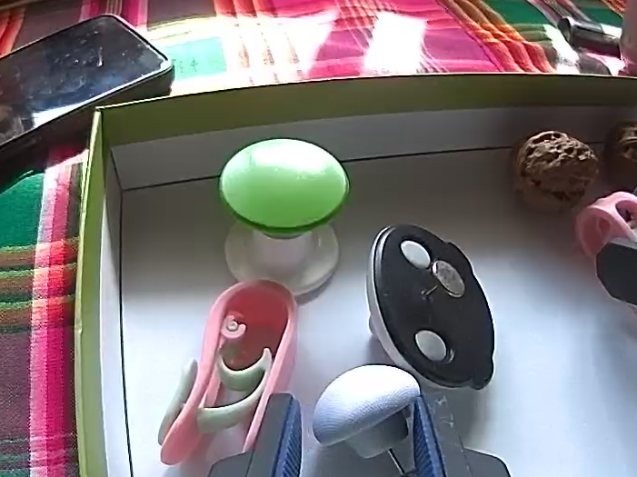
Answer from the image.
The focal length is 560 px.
How wide is the green-capped knob from the gripper's point of view?
1: 0.033 metres
2: 0.016 metres
3: 0.067 metres
1
Report the point-to-point distance between the green-capped knob at (281, 185) and the pink clip at (245, 353).
1: 0.014 metres
2: 0.075 metres
3: 0.043 metres
4: 0.025 metres
3
Where along the depth axis is the pink clip at (245, 353), counting from the camera?
1: 0.061 metres
2: 0.132 metres
2
